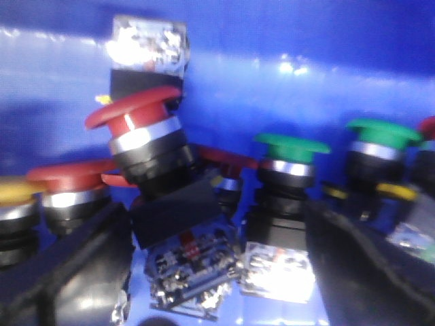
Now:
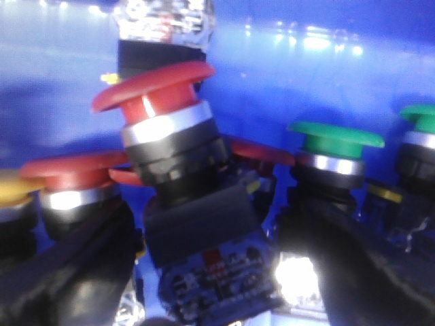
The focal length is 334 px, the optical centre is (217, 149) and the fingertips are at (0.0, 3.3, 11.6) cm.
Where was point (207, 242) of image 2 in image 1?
[181, 226]
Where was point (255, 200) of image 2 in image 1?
[221, 195]
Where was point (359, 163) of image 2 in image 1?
[310, 166]
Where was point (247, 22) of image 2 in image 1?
[218, 53]
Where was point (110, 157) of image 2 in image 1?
[102, 164]
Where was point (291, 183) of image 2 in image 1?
[258, 185]
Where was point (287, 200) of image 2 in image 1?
[254, 199]
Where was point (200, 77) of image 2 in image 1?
[170, 98]
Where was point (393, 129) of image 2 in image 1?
[340, 139]
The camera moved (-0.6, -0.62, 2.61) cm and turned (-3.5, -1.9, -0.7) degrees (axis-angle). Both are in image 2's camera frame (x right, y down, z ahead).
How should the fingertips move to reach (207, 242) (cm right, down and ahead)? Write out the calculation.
Same point in image 1: (181, 226)
Lens distortion: small
Corrected for the turn = (181, 226) rotated by (3.5, 1.9, 0.7) degrees = (192, 204)
Shift in y = 204 - 242 = -38 px
Pixels from centre = 204 - 149 = 55 px
Depth = (focal length * move down - pixels from centre * move ahead) / shift = (334 * (-0.62) - 55 * 2.61) / (-38) = (-207.08 - 143.55) / (-38) = -350.63 / (-38) = 9.2 cm
Right of the camera = (x - centre x) * depth / focal length = (207 - 217) * 9.2 / 334 = -0.3 cm
Down from the camera = (y - centre y) * depth / focal length = (242 - 149) * 9.2 / 334 = 2.6 cm
Offset = (right, down, depth) - fingertips = (-0.3, 2.6, 9.2) - (0.0, 3.3, 11.6) = (-0.3, -0.7, -2.4) cm
Would closing now pinch that exact spot? maybe
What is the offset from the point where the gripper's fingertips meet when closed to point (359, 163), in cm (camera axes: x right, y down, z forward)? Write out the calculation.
Same point in image 1: (310, 166)
Lens distortion: small
Corrected for the turn = (310, 166) rotated by (3.5, 1.9, 0.7) degrees = (322, 147)
Shift in x = 322 - 359 = -37 px
Pixels from centre = 322 - 217 = 105 px
Depth = (focal length * move right - pixels from centre * move ahead) / shift = (334 * (-0.6) - 105 * 2.61) / (-37) = (-200.4 - 274.05) / (-37) = -474.45 / (-37) = 12.8 cm
Right of the camera = (x - centre x) * depth / focal length = (359 - 217) * 12.8 / 334 = 5.4 cm
Down from the camera = (y - centre y) * depth / focal length = (163 - 149) * 12.8 / 334 = 0.5 cm
Offset = (right, down, depth) - fingertips = (5.4, 0.5, 12.8) - (0.0, 3.3, 11.6) = (5.4, -2.8, 1.2) cm
Would closing now pinch that exact spot? no
